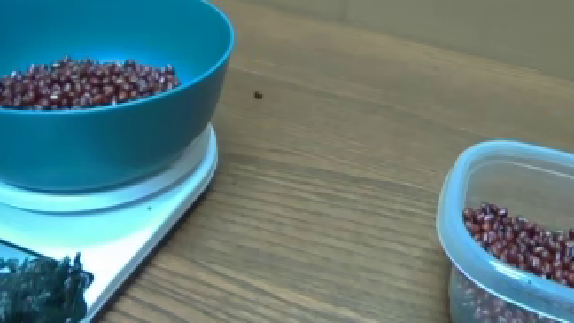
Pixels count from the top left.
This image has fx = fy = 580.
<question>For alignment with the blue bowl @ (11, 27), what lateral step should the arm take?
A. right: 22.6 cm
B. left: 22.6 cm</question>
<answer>B</answer>
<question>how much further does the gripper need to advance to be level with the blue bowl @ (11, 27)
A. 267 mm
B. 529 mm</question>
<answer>A</answer>
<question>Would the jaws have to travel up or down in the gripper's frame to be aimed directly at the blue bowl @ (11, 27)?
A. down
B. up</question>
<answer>A</answer>
